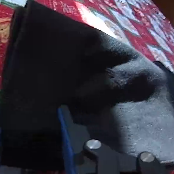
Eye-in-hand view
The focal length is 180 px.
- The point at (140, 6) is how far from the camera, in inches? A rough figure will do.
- 27 inches
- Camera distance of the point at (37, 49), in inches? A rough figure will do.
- 5 inches
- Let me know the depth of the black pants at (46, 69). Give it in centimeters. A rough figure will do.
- 13 centimeters
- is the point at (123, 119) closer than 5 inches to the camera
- no
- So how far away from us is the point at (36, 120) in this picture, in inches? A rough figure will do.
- 4 inches
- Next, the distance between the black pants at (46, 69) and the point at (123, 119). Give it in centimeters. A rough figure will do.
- 9 centimeters
